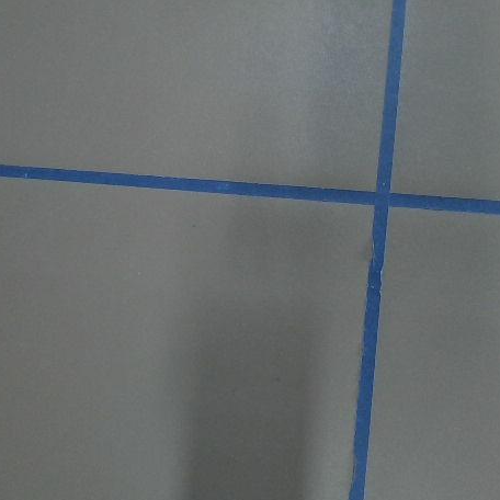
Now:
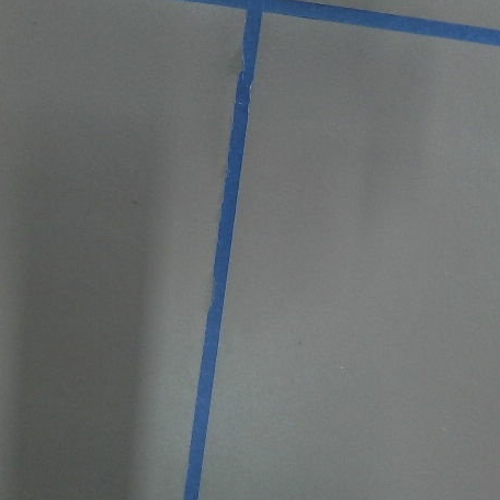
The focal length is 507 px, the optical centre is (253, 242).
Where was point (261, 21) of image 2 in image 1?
[388, 214]
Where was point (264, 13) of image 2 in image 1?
[390, 208]
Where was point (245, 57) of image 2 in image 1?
[375, 246]
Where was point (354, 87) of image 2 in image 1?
[482, 268]
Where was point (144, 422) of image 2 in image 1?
out of view
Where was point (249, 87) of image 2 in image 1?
[380, 272]
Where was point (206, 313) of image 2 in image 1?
[348, 490]
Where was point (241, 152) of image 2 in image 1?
[376, 331]
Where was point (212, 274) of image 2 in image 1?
[352, 451]
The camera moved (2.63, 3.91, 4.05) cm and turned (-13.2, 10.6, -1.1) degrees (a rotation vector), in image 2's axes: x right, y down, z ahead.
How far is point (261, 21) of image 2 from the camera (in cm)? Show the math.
Match in image 1: (388, 214)
Lens distortion: small
With the camera's turn undone = (388, 214) rotated by (13.2, -10.6, 1.1) degrees = (296, 97)
Disparity in y = 97 - 21 = 76 px
Pixels from centre = 97 - 242 = -145 px
Depth = (focal length · move down - pixels from centre · move ahead) / disparity = (507 · 3.91 - (-145) · 4.05) / 76 = (1982.37 - (-587.25)) / 76 = 2569.62 / 76 = 33.8 cm
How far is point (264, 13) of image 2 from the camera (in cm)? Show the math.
Match in image 1: (390, 208)
Lens distortion: small
With the camera's turn undone = (390, 208) rotated by (13.2, -10.6, 1.1) degrees = (298, 91)
Disparity in y = 91 - 13 = 78 px
Pixels from centre = 91 - 242 = -151 px
Depth = (focal length · move down - pixels from centre · move ahead) / disparity = (507 · 3.91 - (-151) · 4.05) / 78 = (1982.37 - (-611.55)) / 78 = 2593.92 / 78 = 33.3 cm
